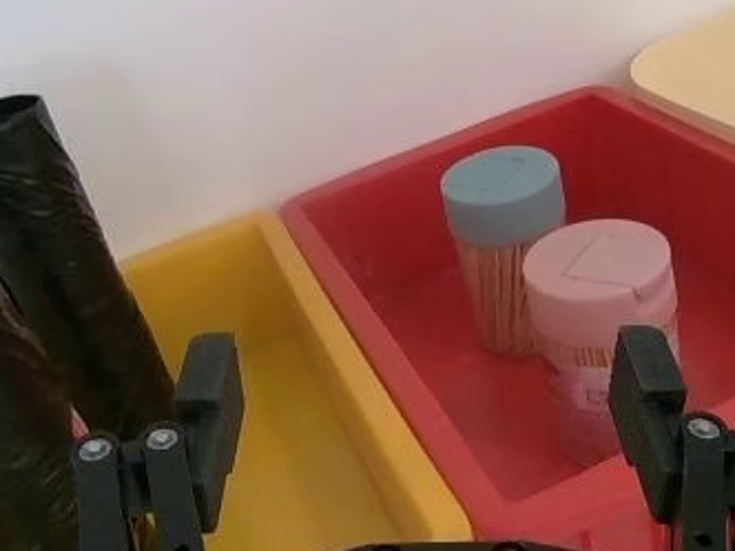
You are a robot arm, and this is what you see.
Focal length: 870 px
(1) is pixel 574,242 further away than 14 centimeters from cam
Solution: yep
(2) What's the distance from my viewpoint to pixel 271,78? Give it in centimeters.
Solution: Along the camera's viewing axis, pixel 271,78 is 40.1 centimeters out.
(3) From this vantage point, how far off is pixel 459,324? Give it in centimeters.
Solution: From where the picture was taken, pixel 459,324 is about 43.4 centimeters away.
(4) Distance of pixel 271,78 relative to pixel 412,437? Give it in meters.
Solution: The 3D distance between pixel 412,437 and pixel 271,78 comes to 0.201 meters.
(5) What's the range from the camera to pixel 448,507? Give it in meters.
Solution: Along the camera's viewing axis, pixel 448,507 is 0.241 meters out.
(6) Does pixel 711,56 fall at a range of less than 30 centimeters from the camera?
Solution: nope
